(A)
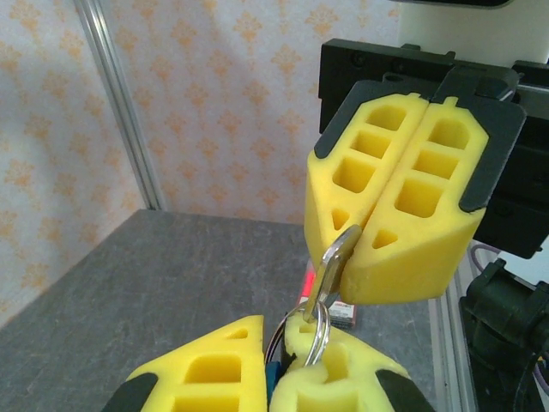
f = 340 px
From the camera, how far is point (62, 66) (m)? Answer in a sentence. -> It's 0.673 m away.
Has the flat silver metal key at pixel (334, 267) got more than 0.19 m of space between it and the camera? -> No
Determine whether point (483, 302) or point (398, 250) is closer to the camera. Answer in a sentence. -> Point (398, 250) sits closer.
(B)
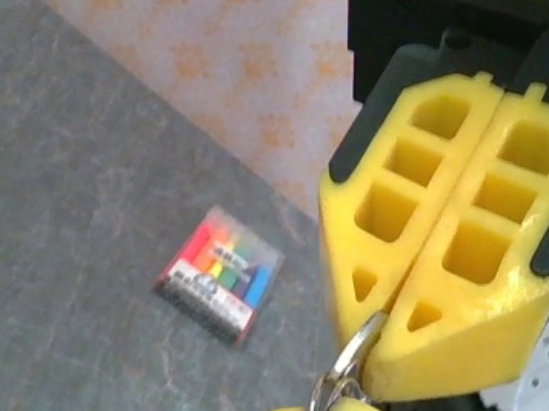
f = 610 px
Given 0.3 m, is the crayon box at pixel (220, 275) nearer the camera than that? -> No
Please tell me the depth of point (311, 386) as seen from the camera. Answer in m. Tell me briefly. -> Roughly 0.581 m from the viewpoint.
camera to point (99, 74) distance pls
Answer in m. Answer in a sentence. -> Its depth is about 0.725 m.
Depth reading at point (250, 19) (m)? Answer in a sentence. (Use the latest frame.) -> I'd estimate 0.748 m.
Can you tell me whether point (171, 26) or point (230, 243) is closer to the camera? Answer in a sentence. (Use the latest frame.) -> The nearer one is point (230, 243).
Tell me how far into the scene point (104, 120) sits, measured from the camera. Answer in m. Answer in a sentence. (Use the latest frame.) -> The camera is 0.673 m from point (104, 120).
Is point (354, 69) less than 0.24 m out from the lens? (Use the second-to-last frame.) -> Yes
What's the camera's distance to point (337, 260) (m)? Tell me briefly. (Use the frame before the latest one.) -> Estimated at 0.082 m.
